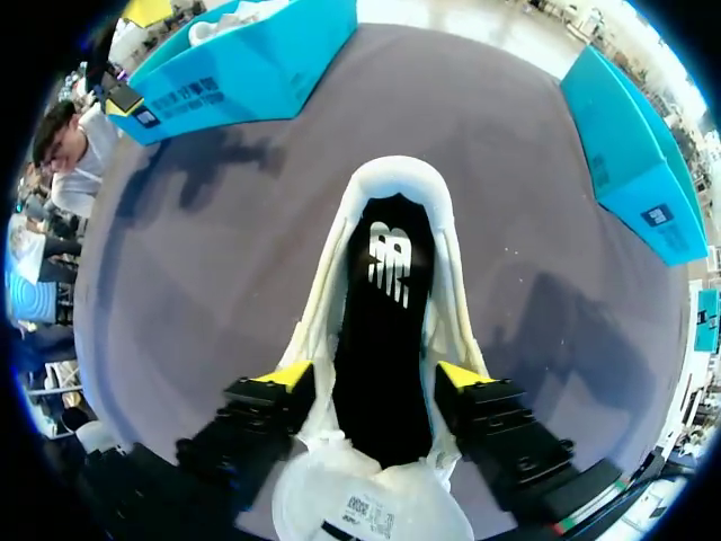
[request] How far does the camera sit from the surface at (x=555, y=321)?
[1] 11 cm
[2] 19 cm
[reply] 2
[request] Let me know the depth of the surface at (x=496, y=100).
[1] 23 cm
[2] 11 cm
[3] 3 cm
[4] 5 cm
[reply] 1
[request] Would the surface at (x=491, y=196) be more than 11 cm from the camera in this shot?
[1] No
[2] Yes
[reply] 2
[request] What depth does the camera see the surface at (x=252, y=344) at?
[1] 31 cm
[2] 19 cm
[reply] 2
